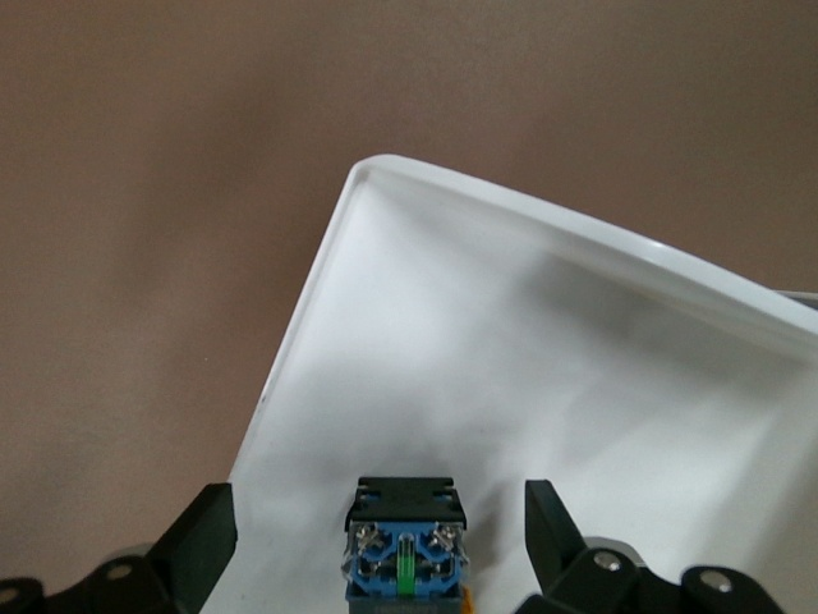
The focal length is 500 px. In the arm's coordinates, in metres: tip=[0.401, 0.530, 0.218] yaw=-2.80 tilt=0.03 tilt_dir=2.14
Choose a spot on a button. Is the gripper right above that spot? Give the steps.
Button: at (405, 544)
Spot straight below the gripper: (379, 489)
Gap right in the image ≈ 0.009 m
Gap up in the image ≈ -0.002 m
Image right, in the arm's axes = (cos(yaw), sin(yaw)) = (cos(-2.80), sin(-2.80)) = (-0.942, -0.335)
Image up, in the arm's axes = (-sin(yaw), cos(yaw)) = (0.335, -0.942)
Move = gap right × image right + gap up × image up = 0.009 × (-0.942, -0.335) + (-0.002) × (0.335, -0.942) = (-0.009, -0.001) m
Goal = tip + move = (0.401, 0.530) + (-0.009, -0.001) = (0.392, 0.529) m
Distance to move = √((-0.009)² + (-0.001)²) = 0.009 m
Lined up (within 0.02 m)? 0.009 < 0.02, so yes
